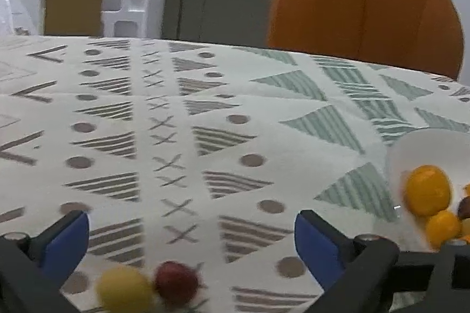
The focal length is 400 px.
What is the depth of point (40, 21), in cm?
157.5
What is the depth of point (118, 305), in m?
0.176
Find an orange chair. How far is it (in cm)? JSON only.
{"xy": [363, 5], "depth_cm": 73.7}
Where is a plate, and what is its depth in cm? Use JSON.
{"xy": [463, 150], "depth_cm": 29.8}
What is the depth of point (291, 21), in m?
0.639
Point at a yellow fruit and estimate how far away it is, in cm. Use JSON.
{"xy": [124, 290], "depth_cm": 17.8}
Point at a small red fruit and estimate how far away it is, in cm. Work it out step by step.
Position in the image: (177, 282)
Endpoints: (157, 294), (197, 271)
Size in pixels = √((197 − 157)² + (294 − 271)²) = 46 px
Real size ≈ 2.3 cm
Distance from the camera = focal length × real size / size in pixels = 400 × 2.3 / 46 = 20.0 cm
